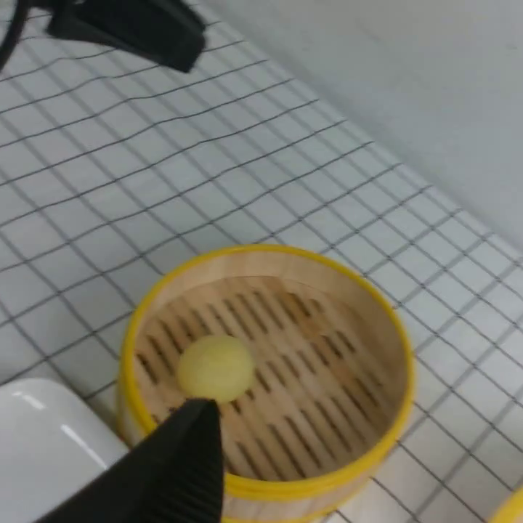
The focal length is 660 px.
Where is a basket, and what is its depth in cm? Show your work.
Position in the image: (312, 423)
Edges: (155, 287), (376, 466)
Span in the image = √((376 - 155)² + (466 - 287)²) = 284 px
Physical span ≈ 21.7 cm
Distance from the camera = focal length · physical span / span in the image = 660 · 21.7 / 284 = 50.4 cm
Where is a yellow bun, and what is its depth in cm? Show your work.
Position in the image: (216, 362)
Edges: (180, 360), (253, 375)
Span in the image = √((253 - 180)² + (375 - 360)²) = 75 px
Physical span ≈ 5.6 cm
Distance from the camera = focal length · physical span / span in the image = 660 · 5.6 / 75 = 49.3 cm
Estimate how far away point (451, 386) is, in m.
0.608
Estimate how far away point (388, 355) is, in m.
0.558
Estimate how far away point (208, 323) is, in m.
0.547
